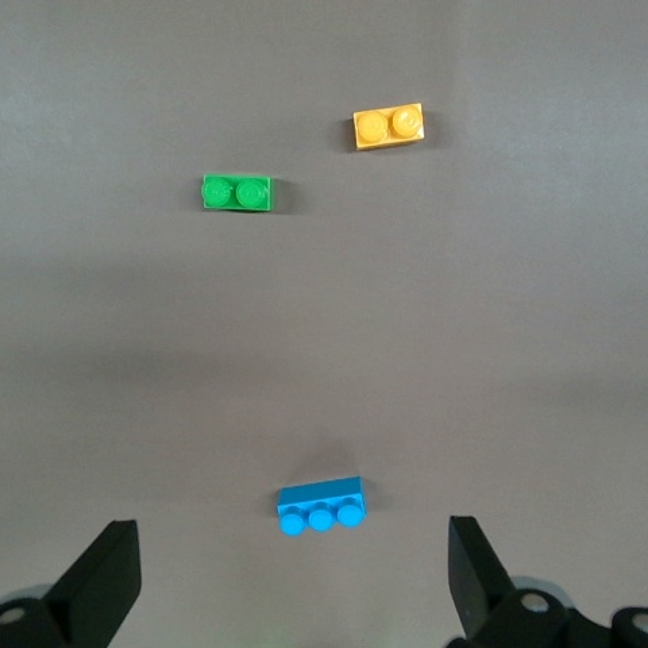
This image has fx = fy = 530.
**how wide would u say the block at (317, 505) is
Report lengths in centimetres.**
approximately 5.8 cm

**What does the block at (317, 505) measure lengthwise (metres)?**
approximately 0.097 m

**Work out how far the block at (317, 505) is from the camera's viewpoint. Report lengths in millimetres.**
approximately 584 mm

